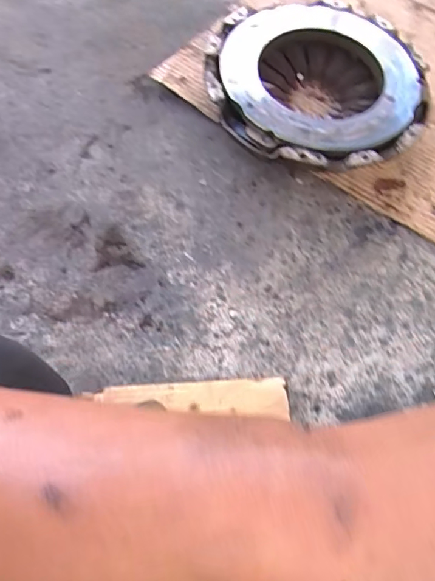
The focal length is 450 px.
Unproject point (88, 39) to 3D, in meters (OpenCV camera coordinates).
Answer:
(-0.197, -0.386, 0.678)

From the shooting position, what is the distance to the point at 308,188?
584mm

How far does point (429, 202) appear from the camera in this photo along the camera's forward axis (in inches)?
22.43

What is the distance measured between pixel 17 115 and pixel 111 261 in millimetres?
264

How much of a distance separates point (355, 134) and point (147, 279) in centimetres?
31.6

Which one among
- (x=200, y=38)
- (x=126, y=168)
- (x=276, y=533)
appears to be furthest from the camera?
(x=200, y=38)

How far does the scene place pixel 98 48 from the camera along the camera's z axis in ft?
2.218

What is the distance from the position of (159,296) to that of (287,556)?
0.415m

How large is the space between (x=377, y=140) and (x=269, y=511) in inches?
20.68

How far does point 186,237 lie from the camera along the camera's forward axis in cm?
55.0

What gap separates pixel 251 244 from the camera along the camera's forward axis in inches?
21.65

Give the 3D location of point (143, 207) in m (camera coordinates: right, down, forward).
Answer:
(-0.092, -0.105, 0.565)

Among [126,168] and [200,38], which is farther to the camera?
[200,38]

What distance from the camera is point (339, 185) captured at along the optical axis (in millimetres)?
585

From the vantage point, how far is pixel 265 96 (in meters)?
0.583

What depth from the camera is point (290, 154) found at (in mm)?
534

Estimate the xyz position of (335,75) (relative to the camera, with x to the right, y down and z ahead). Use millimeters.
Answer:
(175, -319, 636)

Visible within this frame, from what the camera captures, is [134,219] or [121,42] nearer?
[134,219]

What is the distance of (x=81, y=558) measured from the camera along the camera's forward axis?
0.445ft

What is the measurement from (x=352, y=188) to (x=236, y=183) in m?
0.156

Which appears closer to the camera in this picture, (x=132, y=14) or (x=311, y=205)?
(x=311, y=205)

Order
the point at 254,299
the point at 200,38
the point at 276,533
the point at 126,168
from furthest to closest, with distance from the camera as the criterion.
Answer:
1. the point at 200,38
2. the point at 126,168
3. the point at 254,299
4. the point at 276,533

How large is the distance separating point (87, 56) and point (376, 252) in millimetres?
512
